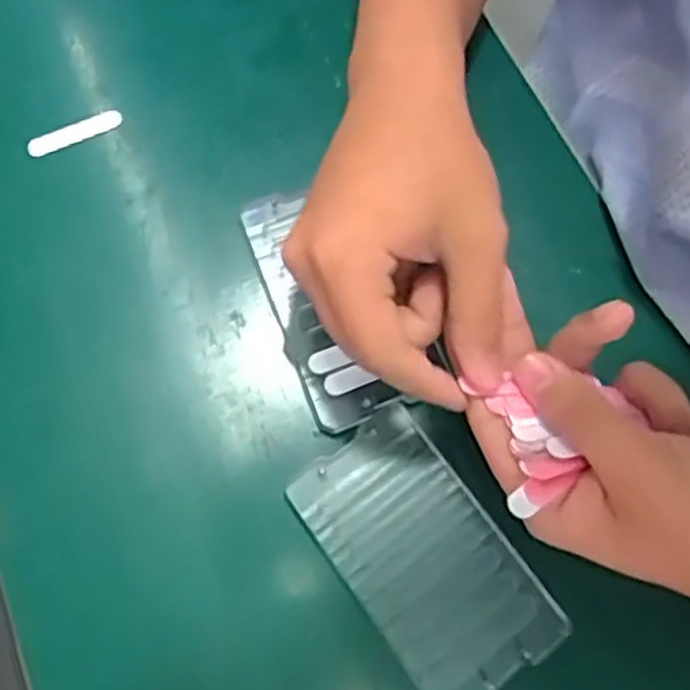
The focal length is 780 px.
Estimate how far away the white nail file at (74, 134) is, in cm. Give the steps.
Edges: (27, 152), (122, 116)
Physical span ≈ 5.5 cm
Span in pixels = √((122 - 27)² + (152 - 116)²) = 102 px
Distance from the camera = focal length · physical span / span in pixels = 780 · 5.5 / 102 = 42.1 cm
